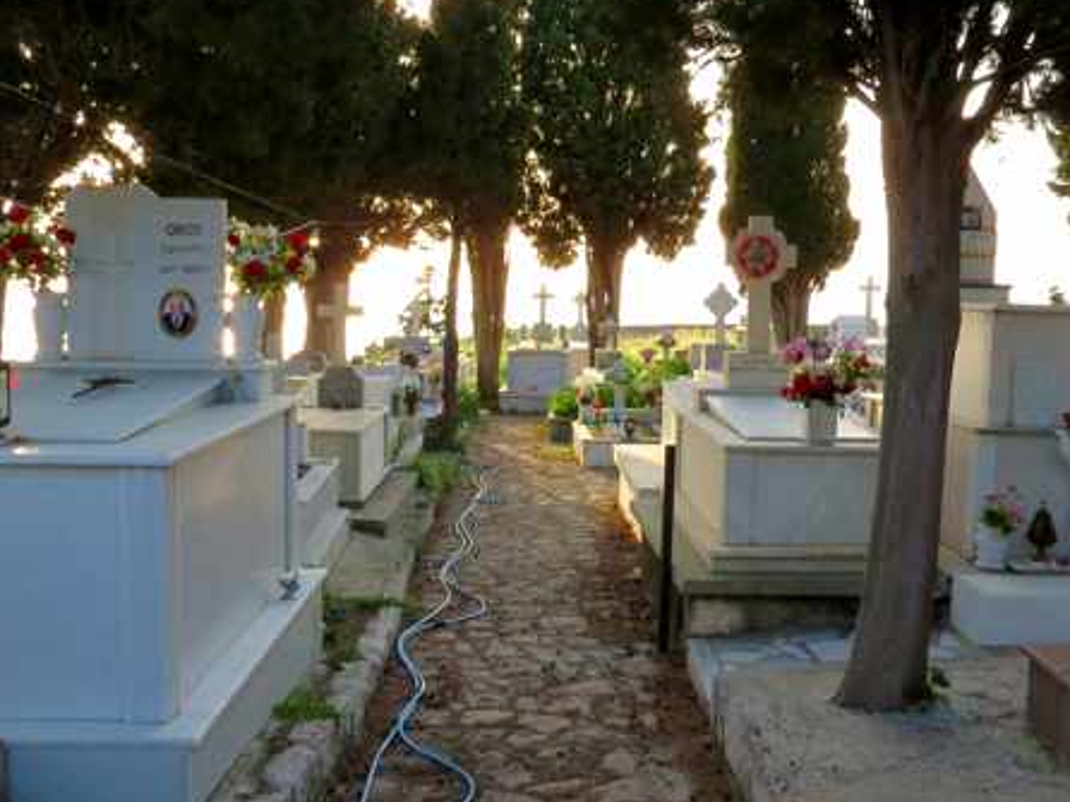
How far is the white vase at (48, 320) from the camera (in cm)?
644.1
